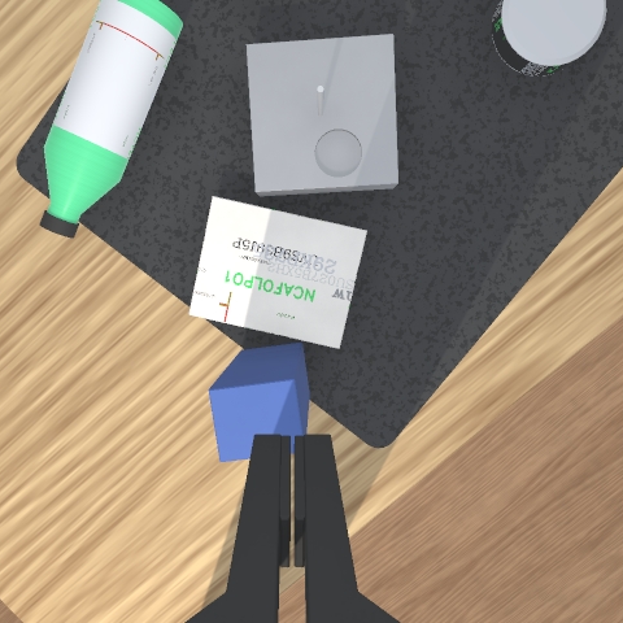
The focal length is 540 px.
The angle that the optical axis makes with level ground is 84 deg.
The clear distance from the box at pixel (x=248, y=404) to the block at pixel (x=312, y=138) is 14cm.
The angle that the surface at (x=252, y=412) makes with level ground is 0 deg.
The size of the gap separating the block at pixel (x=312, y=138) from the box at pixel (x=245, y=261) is 1cm.
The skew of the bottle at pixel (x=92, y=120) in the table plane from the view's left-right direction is 65 deg.
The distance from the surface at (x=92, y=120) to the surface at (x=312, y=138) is 18cm.
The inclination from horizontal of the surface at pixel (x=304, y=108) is 0 deg.
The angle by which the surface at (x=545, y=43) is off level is 0 deg.
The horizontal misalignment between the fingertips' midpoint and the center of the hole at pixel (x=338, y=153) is 13cm.
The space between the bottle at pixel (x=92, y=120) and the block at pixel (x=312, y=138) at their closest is 6cm.
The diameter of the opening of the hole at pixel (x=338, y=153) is 4cm.
